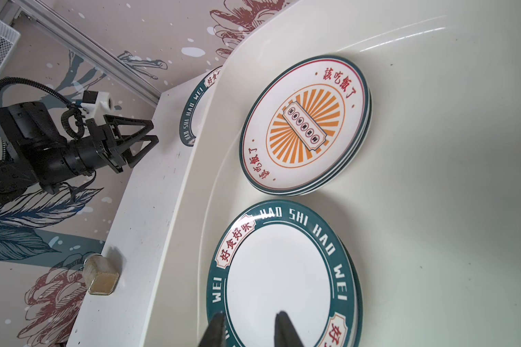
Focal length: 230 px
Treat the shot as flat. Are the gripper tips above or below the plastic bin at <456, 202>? below
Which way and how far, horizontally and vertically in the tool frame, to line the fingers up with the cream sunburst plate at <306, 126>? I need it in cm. right by 7.2 cm, up by 2.6 cm
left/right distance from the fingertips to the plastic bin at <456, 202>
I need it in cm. right by 17.1 cm
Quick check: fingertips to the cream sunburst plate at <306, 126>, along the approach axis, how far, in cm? ~24.0 cm
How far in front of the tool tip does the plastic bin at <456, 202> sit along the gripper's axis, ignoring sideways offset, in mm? ~107 mm
